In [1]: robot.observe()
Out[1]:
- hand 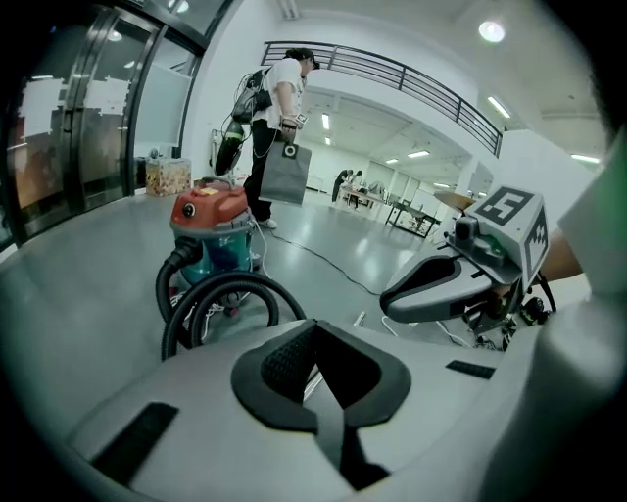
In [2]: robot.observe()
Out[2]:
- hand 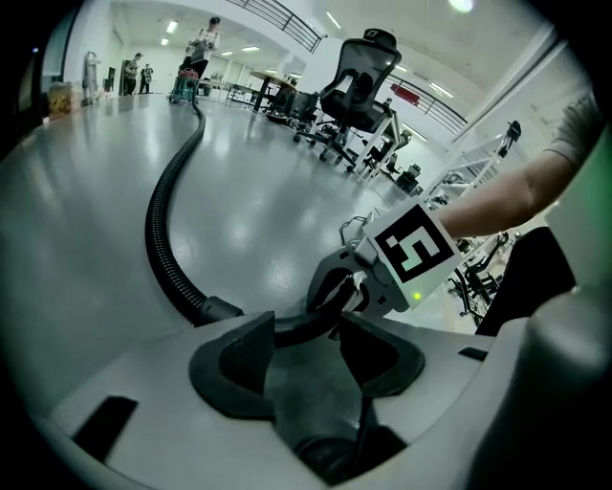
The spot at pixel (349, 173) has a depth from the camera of 126.0 centimeters.
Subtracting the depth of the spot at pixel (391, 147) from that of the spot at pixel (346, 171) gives -63.2 centimeters.
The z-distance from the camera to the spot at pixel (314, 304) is 20.4 centimeters.
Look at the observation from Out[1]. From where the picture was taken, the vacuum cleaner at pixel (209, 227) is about 39.3 centimeters away.
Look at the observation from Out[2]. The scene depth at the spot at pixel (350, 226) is 52.7 centimeters.
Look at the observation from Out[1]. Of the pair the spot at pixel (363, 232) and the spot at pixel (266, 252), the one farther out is the spot at pixel (363, 232).
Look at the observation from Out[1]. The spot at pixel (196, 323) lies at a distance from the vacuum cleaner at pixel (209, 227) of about 27.2 centimeters.
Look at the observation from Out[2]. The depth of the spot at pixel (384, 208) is 101.8 centimeters.
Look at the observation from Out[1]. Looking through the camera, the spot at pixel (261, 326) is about 52.0 centimeters away.
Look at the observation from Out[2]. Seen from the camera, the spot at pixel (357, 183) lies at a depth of 112.7 centimeters.
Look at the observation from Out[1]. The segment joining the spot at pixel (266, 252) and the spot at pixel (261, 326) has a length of 56.8 centimeters.
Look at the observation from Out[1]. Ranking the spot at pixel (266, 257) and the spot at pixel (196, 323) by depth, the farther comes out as the spot at pixel (266, 257).
